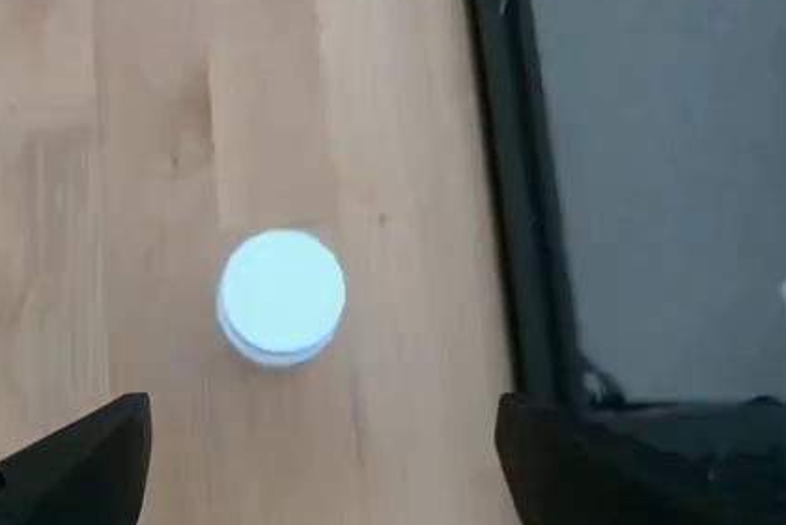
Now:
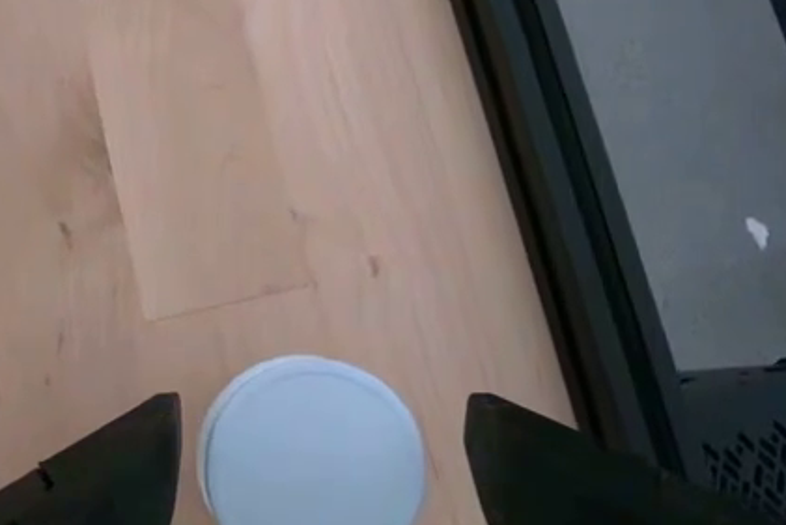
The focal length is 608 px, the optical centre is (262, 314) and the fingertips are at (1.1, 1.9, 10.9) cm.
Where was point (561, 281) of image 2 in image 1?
[513, 261]
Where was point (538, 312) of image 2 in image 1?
[494, 282]
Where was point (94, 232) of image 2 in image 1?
[194, 165]
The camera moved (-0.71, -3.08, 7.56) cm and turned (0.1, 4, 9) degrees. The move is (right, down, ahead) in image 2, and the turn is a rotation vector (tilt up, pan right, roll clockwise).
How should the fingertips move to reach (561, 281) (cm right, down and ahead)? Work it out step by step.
In image 1: (513, 261)
Lens distortion: small
With the camera's turn undone = (513, 261) rotated by (-0.1, -4, -9) degrees = (454, 229)
Shift in x = 454 - 561 = -107 px
Pixels from centre = 454 - 262 = 192 px
Depth = (focal length · move right - pixels from centre · move ahead) / shift = (608 · (-0.71) - 192 · 7.56) / (-107) = (-431.68 - 1451.52) / (-107) = -1883.2 / (-107) = 17.6 cm
Right of the camera = (x - centre x) · depth / focal length = (561 - 262) · 17.6 / 608 = 8.7 cm
Down from the camera = (y - centre y) · depth / focal length = (281 - 314) · 17.6 / 608 = -1.0 cm
From the fingertips = (right, down, depth) - fingertips = (8.7, -1.0, 17.6) - (1.1, 1.9, 10.9) = (7.6, -2.9, 6.7) cm
If I closed now, would that point be between the fingertips? no
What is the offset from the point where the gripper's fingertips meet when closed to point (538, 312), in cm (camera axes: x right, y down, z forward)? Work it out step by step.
In image 1: (494, 282)
Lens distortion: small
With the camera's turn undone = (494, 282) rotated by (-0.1, -4, -9) degrees = (439, 252)
Shift in x = 439 - 538 = -99 px
Pixels from centre = 439 - 262 = 177 px
Depth = (focal length · move right - pixels from centre · move ahead) / shift = (608 · (-0.71) - 177 · 7.56) / (-99) = (-431.68 - 1338.12) / (-99) = -1769.8 / (-99) = 17.9 cm
Right of the camera = (x - centre x) · depth / focal length = (538 - 262) · 17.9 / 608 = 8.1 cm
Down from the camera = (y - centre y) · depth / focal length = (312 - 314) · 17.9 / 608 = -0.1 cm
From the fingertips = (right, down, depth) - fingertips = (8.1, -0.1, 17.9) - (1.1, 1.9, 10.9) = (7.0, -2.0, 7.0) cm
If I closed now, would that point be between the fingertips? no
